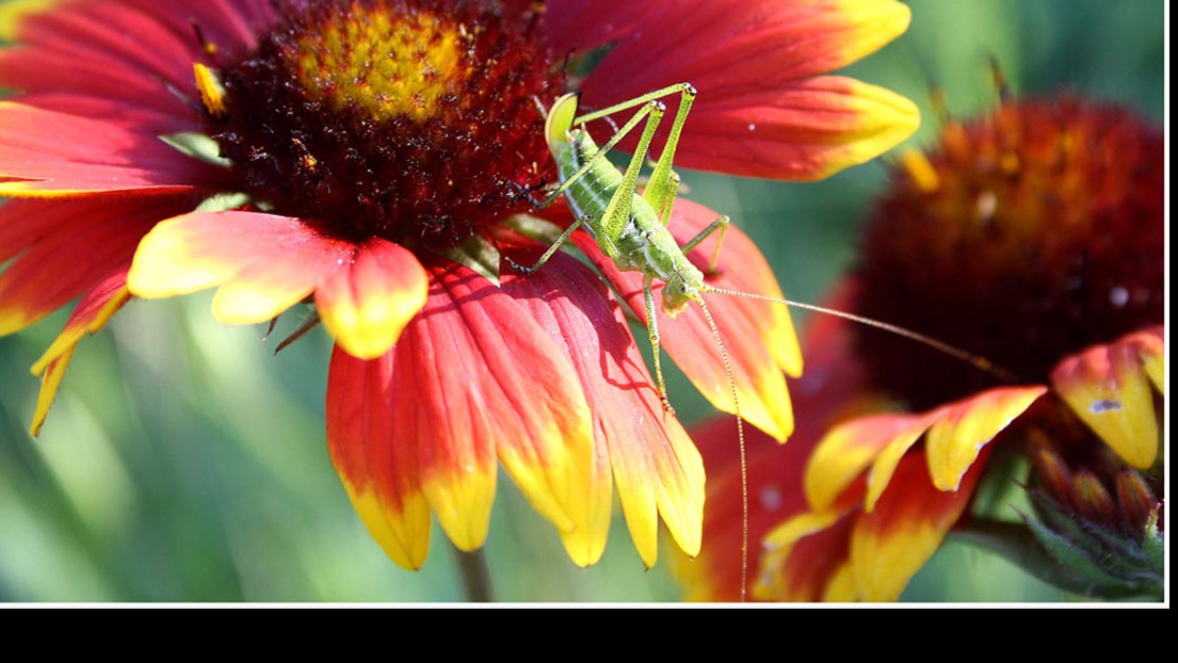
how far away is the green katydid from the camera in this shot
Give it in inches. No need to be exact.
5in
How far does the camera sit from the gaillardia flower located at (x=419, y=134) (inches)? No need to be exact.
5in
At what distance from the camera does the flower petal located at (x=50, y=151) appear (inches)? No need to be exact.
5in
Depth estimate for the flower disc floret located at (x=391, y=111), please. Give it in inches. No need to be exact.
5in
